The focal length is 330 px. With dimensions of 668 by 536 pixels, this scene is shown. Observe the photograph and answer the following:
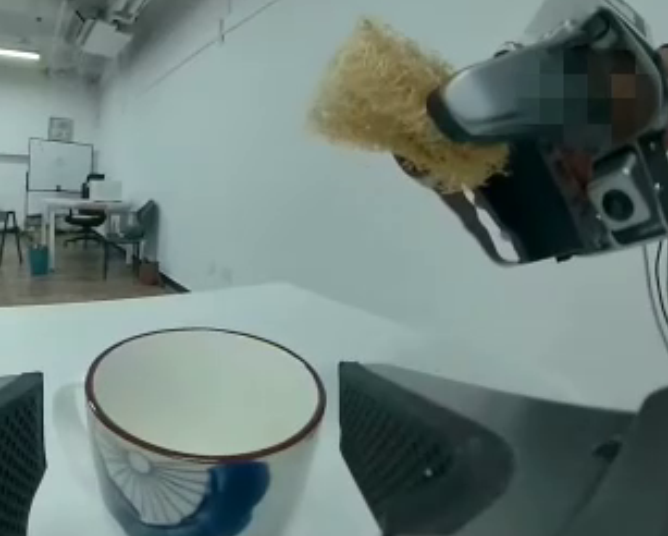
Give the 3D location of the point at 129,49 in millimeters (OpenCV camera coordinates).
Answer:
(-2519, -2956, 3180)

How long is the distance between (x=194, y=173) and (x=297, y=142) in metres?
1.126

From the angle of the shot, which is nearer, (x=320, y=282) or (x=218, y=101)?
(x=320, y=282)

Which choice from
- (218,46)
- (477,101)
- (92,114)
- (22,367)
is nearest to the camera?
(477,101)

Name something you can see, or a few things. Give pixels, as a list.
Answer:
- cup (205, 495)

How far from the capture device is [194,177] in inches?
95.29

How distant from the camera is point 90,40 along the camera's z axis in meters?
2.543

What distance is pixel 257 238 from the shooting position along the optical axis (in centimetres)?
204.3

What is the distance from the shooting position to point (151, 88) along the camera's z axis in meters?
2.826

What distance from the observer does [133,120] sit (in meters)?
3.175

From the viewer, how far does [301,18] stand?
5.202 feet

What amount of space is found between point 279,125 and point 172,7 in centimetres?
220.3

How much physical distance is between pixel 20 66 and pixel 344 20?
5.586 meters

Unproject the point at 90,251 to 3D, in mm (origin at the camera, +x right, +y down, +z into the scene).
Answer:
(-3181, -124, 3572)

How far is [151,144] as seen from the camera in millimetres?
2907

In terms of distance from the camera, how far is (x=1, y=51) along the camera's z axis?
7.045 feet

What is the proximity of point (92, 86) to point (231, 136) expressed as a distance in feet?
14.887

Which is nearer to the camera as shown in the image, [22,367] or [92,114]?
[22,367]
